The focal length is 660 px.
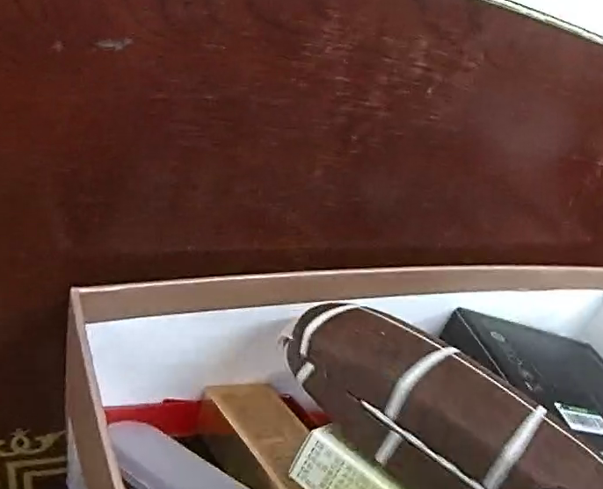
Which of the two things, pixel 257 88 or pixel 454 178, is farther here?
pixel 454 178

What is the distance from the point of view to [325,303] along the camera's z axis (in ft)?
0.86

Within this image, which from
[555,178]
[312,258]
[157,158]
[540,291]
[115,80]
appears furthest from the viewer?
[540,291]

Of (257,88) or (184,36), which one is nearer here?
(184,36)

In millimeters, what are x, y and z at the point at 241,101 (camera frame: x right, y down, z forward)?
(-20, -48, 216)

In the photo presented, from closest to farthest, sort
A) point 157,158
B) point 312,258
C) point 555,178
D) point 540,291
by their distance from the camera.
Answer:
point 157,158 → point 312,258 → point 555,178 → point 540,291

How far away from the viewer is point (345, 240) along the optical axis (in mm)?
271

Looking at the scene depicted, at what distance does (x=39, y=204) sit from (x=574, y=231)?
267mm

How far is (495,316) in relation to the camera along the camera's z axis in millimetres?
324

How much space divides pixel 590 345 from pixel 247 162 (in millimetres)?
231

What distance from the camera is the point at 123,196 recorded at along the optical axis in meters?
0.22

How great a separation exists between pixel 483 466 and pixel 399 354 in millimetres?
50

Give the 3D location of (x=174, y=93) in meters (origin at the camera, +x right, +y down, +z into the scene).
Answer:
(-0.040, -0.049, 0.204)

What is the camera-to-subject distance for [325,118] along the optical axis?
0.23 m

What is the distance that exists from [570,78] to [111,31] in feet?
0.64

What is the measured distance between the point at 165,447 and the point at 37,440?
0.215ft

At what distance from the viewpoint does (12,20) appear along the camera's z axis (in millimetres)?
168

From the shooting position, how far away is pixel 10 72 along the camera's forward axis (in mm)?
176

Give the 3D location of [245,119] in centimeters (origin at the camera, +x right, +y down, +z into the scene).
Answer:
(-1.9, -4.3, 22.0)

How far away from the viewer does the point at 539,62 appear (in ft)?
0.84

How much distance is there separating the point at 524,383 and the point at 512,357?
0.068 feet

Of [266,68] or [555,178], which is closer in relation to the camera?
[266,68]

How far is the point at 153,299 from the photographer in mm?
231
